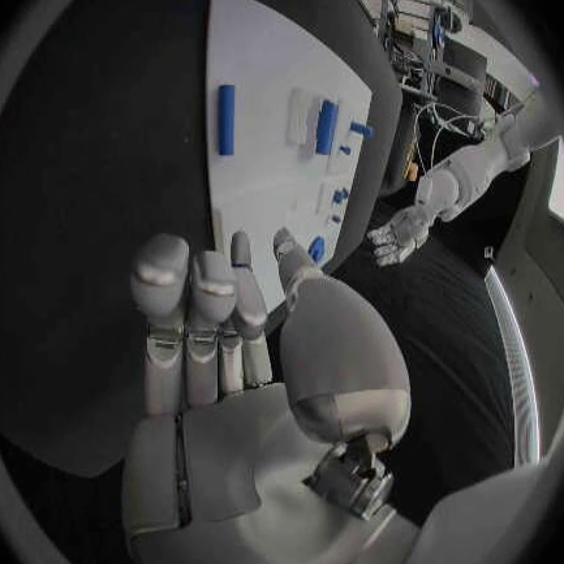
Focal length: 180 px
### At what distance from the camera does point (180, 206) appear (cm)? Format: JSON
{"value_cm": 14.4}

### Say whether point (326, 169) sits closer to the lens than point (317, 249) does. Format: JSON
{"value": true}

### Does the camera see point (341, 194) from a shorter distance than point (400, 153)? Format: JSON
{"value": true}

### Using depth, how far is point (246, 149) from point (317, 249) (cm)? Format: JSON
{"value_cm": 25.3}

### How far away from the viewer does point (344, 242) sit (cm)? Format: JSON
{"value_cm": 62.4}

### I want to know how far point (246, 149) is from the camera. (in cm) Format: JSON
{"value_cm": 16.3}

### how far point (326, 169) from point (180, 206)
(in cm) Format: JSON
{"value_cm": 25.1}

